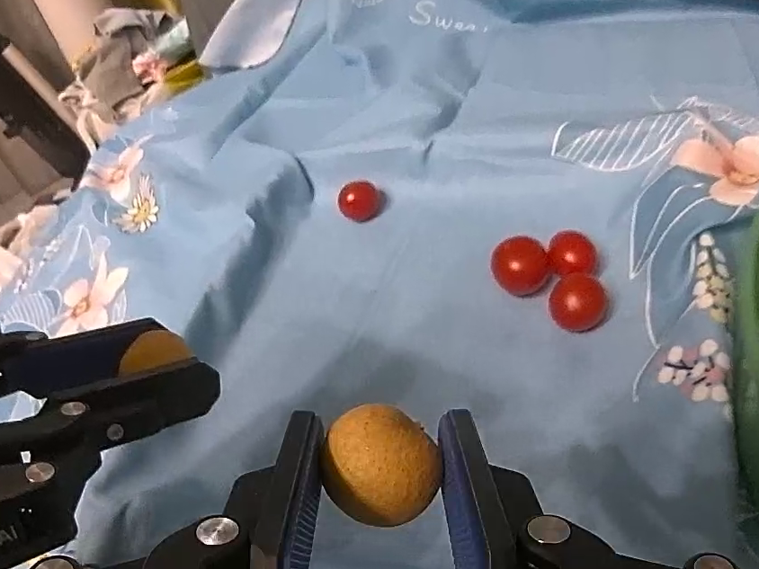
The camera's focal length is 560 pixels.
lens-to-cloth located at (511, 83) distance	44.0 centimeters
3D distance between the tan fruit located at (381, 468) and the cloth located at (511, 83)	41.0 centimeters
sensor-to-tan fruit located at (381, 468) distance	10.5 centimeters
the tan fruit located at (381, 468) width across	2.6 centimeters
